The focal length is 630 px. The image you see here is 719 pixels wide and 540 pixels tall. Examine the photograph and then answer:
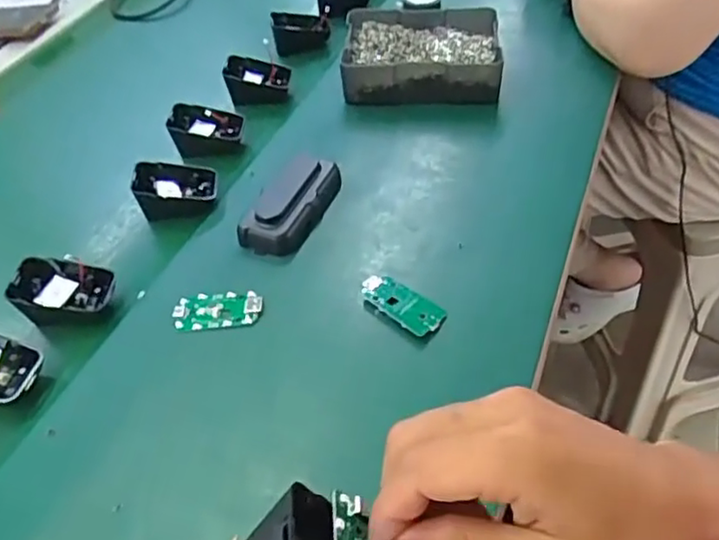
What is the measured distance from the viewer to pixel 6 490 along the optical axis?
0.412 meters

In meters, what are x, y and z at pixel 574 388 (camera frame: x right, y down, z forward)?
(0.398, 0.218, 1.162)

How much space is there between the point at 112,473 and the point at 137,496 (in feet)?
0.080

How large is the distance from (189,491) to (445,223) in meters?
0.270

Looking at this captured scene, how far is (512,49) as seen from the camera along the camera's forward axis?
2.279ft

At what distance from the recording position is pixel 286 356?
450 millimetres

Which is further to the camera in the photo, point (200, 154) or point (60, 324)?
point (200, 154)

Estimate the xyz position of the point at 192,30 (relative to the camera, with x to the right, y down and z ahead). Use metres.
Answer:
(-0.236, -0.341, 0.897)

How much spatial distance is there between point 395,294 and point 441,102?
0.260m

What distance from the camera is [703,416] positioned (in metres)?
1.099

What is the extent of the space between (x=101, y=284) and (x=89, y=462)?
142mm

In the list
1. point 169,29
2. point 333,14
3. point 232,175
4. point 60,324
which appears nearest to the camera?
point 60,324

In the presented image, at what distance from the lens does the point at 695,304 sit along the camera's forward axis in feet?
2.829

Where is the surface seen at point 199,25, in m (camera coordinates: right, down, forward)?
(-0.227, -0.349, 0.898)

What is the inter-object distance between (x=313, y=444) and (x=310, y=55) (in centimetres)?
50.3

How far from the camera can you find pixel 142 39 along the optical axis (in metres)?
0.885

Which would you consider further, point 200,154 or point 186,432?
point 200,154

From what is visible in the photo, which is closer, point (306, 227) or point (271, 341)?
point (271, 341)

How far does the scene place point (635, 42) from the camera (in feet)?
2.022

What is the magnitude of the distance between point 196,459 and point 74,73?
2.185 ft

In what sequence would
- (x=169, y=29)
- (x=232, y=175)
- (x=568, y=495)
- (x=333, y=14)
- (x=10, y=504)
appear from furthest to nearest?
(x=169, y=29), (x=333, y=14), (x=232, y=175), (x=10, y=504), (x=568, y=495)

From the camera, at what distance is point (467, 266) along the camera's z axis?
0.486 meters

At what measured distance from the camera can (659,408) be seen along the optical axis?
102.2 cm
